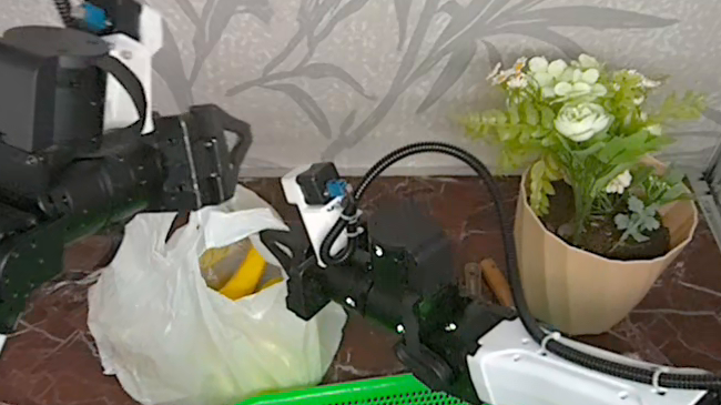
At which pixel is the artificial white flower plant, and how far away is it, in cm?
(584, 133), 85.7 cm
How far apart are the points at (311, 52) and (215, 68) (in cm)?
13.4
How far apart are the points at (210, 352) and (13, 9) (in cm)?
53.1
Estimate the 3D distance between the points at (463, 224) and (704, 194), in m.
0.393
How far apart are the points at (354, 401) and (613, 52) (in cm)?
61.3
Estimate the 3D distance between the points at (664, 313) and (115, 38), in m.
0.847
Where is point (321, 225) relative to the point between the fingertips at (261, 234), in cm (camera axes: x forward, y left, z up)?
-9.5, -5.9, 0.7
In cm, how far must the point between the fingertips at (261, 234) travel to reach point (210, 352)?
14.1
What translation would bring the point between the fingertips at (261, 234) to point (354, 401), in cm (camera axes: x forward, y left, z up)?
4.7, -10.0, -18.1
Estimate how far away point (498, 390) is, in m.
0.643
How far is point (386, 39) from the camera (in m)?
1.099
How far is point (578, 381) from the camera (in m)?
0.578
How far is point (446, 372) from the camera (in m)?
0.672
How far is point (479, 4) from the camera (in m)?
1.060
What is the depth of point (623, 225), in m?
0.983
